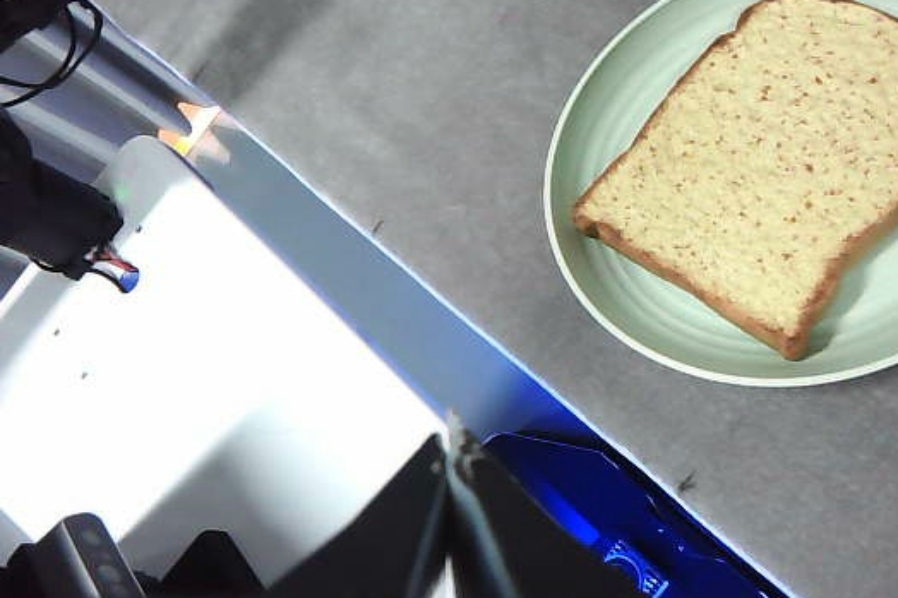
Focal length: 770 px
### Measured side to side, is the bread seen at (794, 143) larger than 20 cm? Yes or no?
No

### What's the camera depth reading for the bread seen at (794, 143)? Use a full sentence.
The distance from the camera to the bread seen at (794, 143) is 32.4 cm.

